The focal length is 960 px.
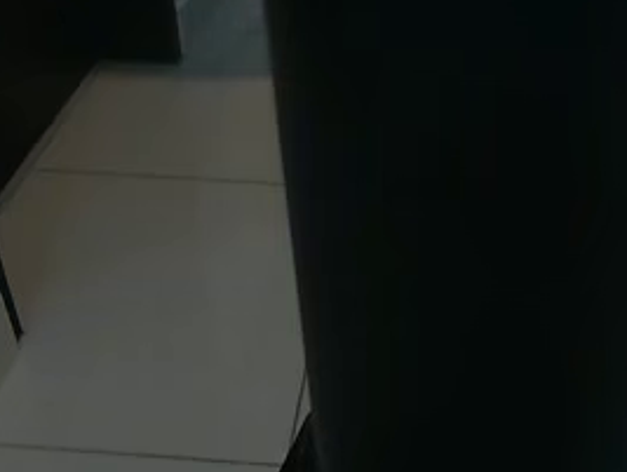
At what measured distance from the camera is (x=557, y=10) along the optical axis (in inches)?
1.83

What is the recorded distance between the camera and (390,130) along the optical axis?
0.053 m

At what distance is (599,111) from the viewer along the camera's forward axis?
4.8 centimetres

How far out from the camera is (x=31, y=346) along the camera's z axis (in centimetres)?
117.3

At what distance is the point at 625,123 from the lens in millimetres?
48

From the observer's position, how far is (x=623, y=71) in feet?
0.154

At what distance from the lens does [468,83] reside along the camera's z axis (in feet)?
0.162
